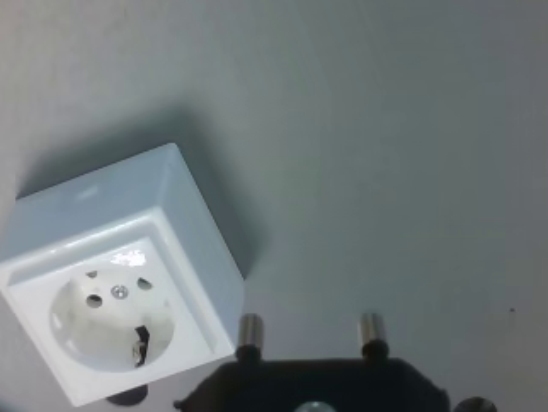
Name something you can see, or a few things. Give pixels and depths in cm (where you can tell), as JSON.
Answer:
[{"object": "white socket", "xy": [121, 274], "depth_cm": 33.7}, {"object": "grey table", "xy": [424, 109], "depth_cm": 34.2}, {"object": "black plug", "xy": [313, 402]}]

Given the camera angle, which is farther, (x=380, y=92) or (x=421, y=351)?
(x=421, y=351)

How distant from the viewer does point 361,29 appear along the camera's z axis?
327 mm

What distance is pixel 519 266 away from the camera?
375 mm

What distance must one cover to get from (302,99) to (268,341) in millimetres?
103

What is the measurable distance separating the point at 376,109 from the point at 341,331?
9.4 cm

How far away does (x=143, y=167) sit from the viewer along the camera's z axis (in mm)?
340

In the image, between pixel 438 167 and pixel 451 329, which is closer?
pixel 438 167

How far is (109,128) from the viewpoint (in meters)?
0.35

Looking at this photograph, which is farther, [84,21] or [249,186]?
[249,186]

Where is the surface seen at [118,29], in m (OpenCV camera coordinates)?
(-0.050, -0.056, 0.328)

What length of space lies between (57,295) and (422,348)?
14.6 centimetres

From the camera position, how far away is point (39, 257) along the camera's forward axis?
1.052 feet

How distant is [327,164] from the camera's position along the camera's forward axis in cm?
35.3

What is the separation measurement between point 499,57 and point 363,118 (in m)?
0.05

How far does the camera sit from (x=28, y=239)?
330mm

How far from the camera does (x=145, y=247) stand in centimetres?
31.3

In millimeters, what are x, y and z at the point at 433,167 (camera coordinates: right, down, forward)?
(55, -13, 354)
